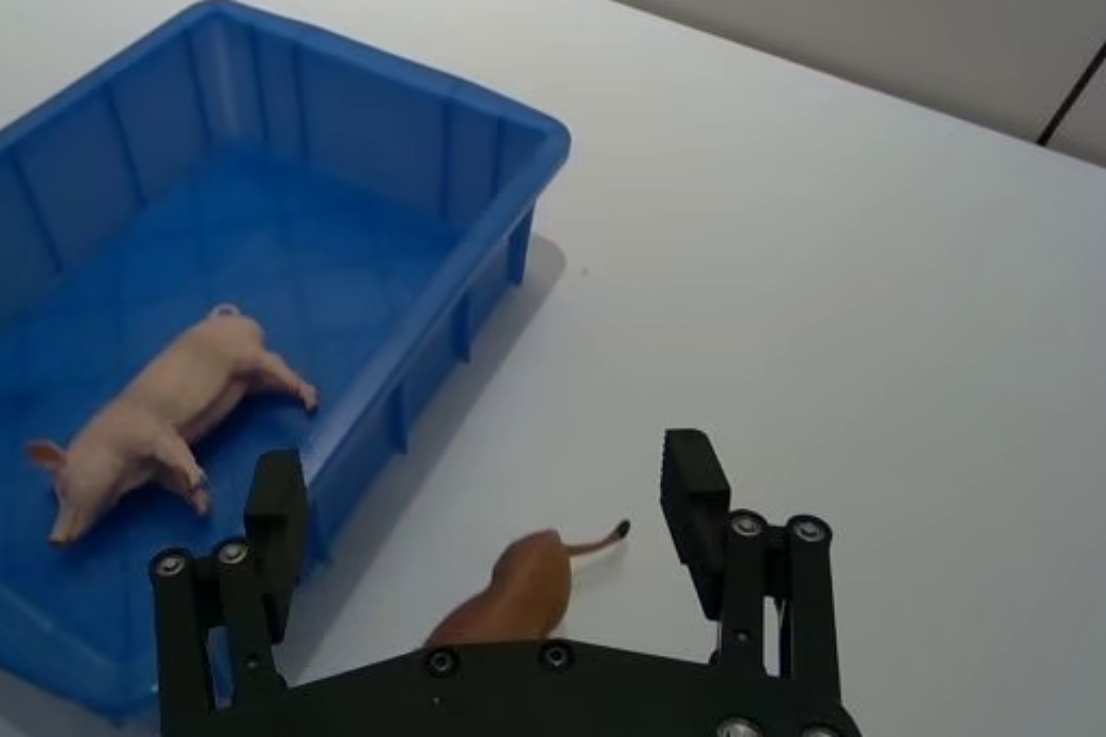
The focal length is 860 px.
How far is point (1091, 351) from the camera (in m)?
0.352
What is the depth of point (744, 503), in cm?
29.7
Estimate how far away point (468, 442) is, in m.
0.308
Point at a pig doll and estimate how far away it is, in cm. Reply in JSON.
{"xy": [185, 392], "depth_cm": 28.0}
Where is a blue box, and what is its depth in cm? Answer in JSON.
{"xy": [261, 164], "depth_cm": 40.0}
